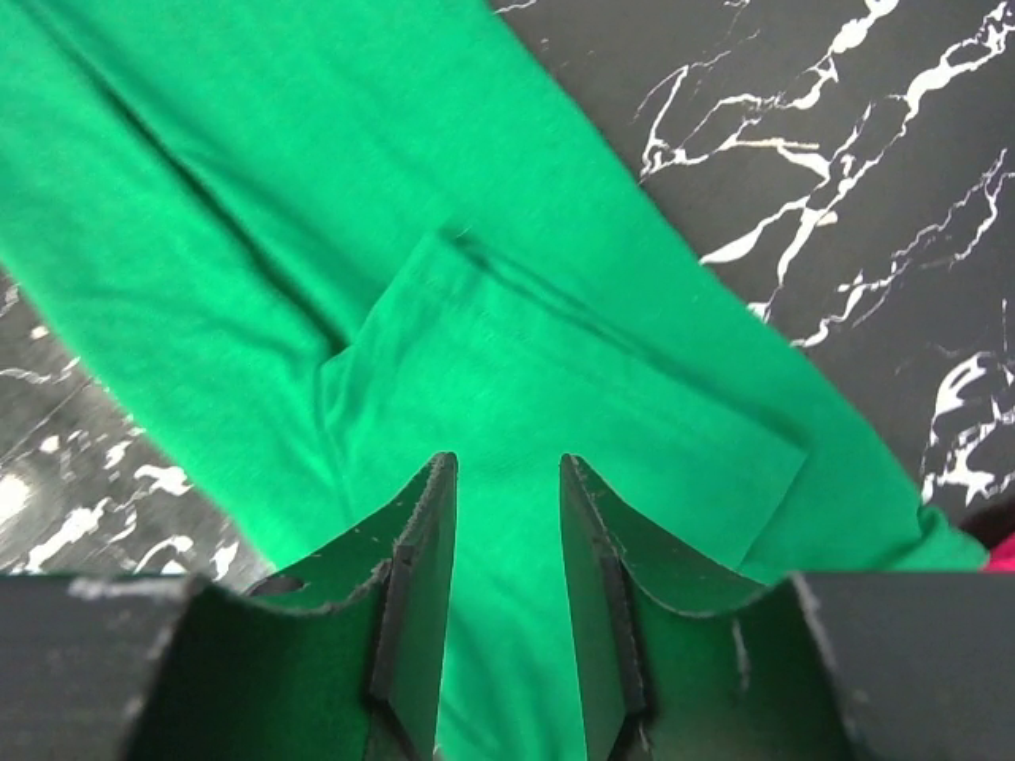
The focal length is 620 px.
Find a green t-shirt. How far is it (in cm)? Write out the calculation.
Location: (237, 237)
Edge pixels: (233, 516), (619, 165)
Size in pixels = √((619 - 233)² + (516 - 165)²) = 522 px
True size ≈ 20.9 cm
Distance from the camera = focal length · true size / size in pixels = 620 · 20.9 / 522 = 24.8 cm
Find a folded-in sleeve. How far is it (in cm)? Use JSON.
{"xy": [571, 397], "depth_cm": 24.7}
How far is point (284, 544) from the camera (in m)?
0.257
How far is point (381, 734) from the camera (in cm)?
6.9
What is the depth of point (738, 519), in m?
0.248
